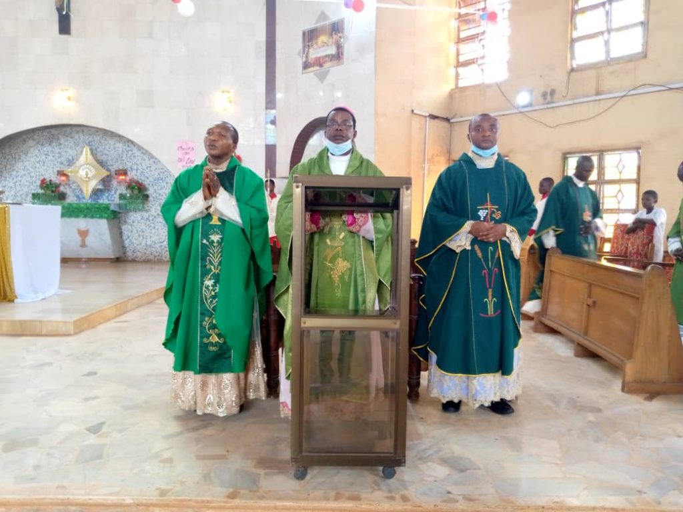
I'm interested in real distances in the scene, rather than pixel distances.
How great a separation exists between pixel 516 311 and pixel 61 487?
2.62 m

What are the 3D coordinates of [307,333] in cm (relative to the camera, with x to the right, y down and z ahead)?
(-15, 34, 223)

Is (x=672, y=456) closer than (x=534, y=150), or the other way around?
(x=672, y=456)

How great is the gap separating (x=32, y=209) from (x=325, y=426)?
556cm

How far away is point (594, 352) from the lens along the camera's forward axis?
13.8ft

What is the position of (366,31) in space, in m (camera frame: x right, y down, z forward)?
(0.49, -4.41, 9.82)

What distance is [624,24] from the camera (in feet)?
29.8

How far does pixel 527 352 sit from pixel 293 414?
309 centimetres

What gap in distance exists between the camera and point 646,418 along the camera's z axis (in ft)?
10.2

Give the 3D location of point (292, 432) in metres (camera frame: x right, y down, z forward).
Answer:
(-0.22, 0.81, 2.29)

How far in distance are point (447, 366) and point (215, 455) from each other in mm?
1482

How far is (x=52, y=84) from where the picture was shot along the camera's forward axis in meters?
10.9

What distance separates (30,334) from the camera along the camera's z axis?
505 centimetres

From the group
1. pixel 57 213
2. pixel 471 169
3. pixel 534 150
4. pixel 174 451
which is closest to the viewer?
pixel 174 451

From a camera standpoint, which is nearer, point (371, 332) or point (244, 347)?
point (371, 332)

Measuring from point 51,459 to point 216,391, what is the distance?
2.93 ft

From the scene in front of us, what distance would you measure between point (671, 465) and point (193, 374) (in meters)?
2.63

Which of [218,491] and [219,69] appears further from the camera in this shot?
[219,69]

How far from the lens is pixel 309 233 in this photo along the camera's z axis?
8.90ft

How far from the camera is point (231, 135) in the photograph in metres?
2.96

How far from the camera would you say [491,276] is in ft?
10.3

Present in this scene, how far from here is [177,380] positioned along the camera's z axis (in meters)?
3.05

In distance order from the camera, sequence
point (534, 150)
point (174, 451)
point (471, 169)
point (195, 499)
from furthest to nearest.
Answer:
point (534, 150) → point (471, 169) → point (174, 451) → point (195, 499)
